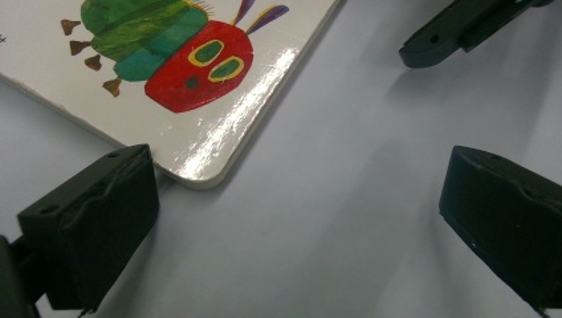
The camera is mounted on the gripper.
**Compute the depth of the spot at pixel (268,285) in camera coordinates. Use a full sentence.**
Judging by eye, the spot at pixel (268,285) is 90 millimetres from the camera.

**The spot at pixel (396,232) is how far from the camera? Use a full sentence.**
The spot at pixel (396,232) appears at a camera distance of 101 millimetres.

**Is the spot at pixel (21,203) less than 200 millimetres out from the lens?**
Yep

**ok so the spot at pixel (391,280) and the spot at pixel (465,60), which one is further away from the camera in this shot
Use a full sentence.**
As for the spot at pixel (391,280) and the spot at pixel (465,60), the farther away is the spot at pixel (465,60).

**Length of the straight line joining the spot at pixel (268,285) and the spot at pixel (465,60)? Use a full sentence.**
distance from the spot at pixel (268,285) to the spot at pixel (465,60) is roughly 133 millimetres

